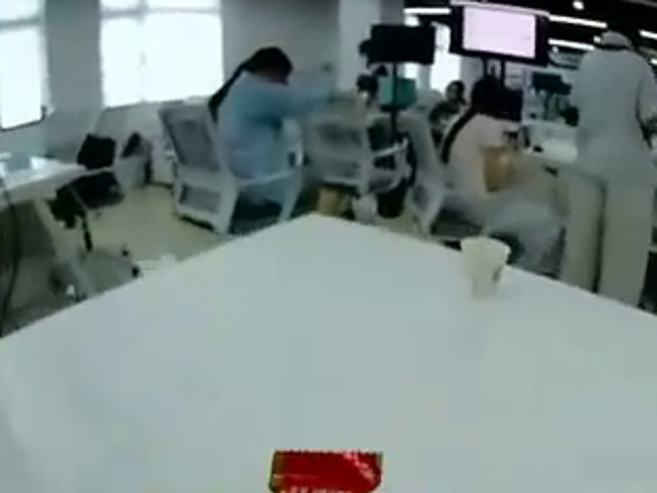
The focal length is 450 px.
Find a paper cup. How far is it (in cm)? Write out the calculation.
Pixel: (485, 258)
Edge pixels: (485, 237), (485, 296)
Apparent size = 296 - 237 = 59 px
Real size ~ 9.0 cm
Depth = focal length * real size / apparent size = 450 * 9.0 / 59 = 68.6 cm
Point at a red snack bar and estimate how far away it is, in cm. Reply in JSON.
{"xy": [321, 489], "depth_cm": 11.9}
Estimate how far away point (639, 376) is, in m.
0.466
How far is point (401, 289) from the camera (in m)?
0.683
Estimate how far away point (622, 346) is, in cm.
52.9
